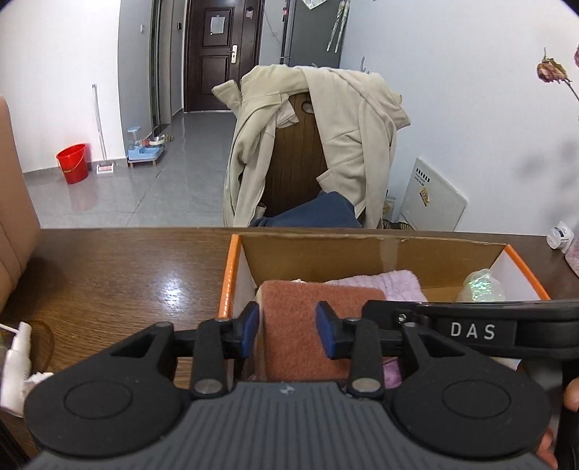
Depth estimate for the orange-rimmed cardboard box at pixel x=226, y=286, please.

about 17 cm

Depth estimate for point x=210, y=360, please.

about 7 cm

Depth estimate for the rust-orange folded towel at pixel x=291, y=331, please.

about 14 cm

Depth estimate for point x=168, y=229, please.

about 32 cm

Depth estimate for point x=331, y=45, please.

about 204 cm

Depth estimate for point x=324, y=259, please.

about 24 cm

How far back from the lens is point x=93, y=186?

about 181 cm

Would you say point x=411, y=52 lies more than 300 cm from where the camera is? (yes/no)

no

